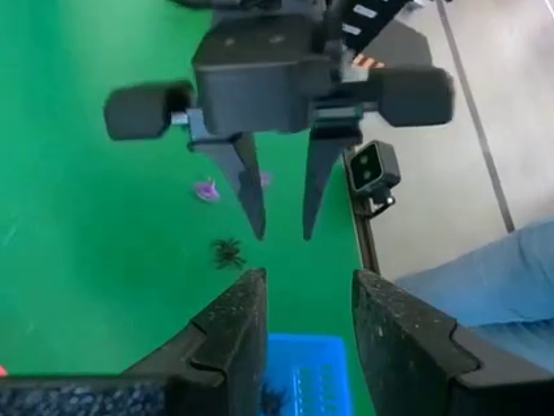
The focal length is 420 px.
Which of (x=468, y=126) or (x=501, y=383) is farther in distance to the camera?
(x=468, y=126)

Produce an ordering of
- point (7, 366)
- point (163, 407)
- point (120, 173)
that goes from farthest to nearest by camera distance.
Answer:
point (120, 173) → point (7, 366) → point (163, 407)

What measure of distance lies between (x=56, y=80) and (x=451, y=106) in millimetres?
306

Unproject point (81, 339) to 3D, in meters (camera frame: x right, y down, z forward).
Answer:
(-0.131, 0.088, 0.279)

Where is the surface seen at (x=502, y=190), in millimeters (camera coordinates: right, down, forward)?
(1183, -93, 2226)

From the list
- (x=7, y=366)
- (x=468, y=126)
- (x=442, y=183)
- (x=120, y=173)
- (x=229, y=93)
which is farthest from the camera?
(x=468, y=126)

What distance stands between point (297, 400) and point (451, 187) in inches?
74.28

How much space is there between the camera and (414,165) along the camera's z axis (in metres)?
1.95

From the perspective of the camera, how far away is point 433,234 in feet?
5.95

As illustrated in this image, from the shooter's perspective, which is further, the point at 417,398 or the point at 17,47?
the point at 17,47

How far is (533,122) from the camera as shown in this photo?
2.72 metres

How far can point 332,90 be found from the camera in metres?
0.23

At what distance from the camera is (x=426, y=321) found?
76 millimetres

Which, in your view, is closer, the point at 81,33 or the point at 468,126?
the point at 81,33

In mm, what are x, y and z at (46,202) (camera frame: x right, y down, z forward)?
(-168, -4, 305)

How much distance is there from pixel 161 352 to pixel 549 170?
9.867 ft

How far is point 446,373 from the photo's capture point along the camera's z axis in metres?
0.06

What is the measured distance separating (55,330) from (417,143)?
1.98m

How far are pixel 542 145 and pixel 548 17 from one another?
1.74 meters

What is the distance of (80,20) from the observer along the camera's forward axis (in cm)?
38.3

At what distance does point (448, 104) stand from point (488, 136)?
2444 millimetres

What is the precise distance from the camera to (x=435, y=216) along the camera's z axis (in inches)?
73.67

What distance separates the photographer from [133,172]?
348mm
